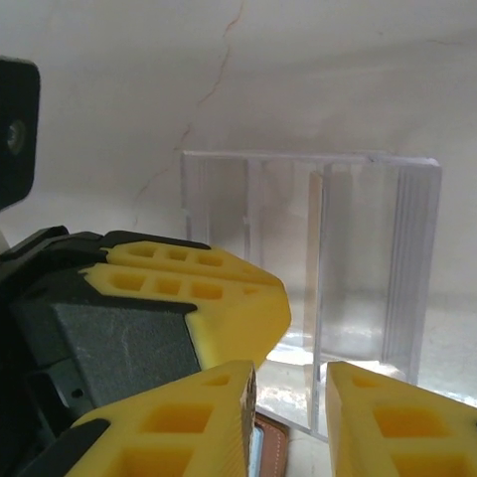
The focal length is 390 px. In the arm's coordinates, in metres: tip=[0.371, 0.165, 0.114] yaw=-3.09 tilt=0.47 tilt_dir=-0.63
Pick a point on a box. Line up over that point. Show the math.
Box: pixel (367, 249)
Going straight down, the gripper lands at: (368, 275)
Gap right in the image ≈ -0.001 m
Gap up in the image ≈ 0.013 m
Image right, in the arm's axes = (cos(yaw), sin(yaw)) = (cos(-3.09), sin(-3.09)) = (-0.999, -0.052)
Image up, in the arm's axes = (-sin(yaw), cos(yaw)) = (0.052, -0.999)
Move = gap right * image right + gap up * image up = -0.001 * (-0.999, -0.052) + 0.013 * (0.052, -0.999) = (0.002, -0.013) m
Goal = tip + move = (0.371, 0.165) + (0.002, -0.013) = (0.373, 0.152) m
Length of the move = sqrt(0.002^2 + (-0.013)^2) = 0.013 m
Lined up before the move (within 0.02 m)? 0.013 < 0.02, so yes
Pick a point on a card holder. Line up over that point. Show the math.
Card holder: pixel (272, 448)
Going straight down, the gripper lands at: (368, 275)
Gap right in the image ≈ -0.050 m
Gap up in the image ≈ -0.107 m
Image right, in the arm's axes = (cos(yaw), sin(yaw)) = (cos(-3.09), sin(-3.09)) = (-0.999, -0.052)
Image up, in the arm's axes = (-sin(yaw), cos(yaw)) = (0.052, -0.999)
Move = gap right * image right + gap up * image up = -0.050 * (-0.999, -0.052) + (-0.107) * (0.052, -0.999) = (0.044, 0.109) m
Goal = tip + move = (0.371, 0.165) + (0.044, 0.109) = (0.415, 0.274) m
Length of the move = sqrt(0.044^2 + 0.109^2) = 0.118 m
Lined up before the move (within 0.02 m)? 0.118 >= 0.02, so no
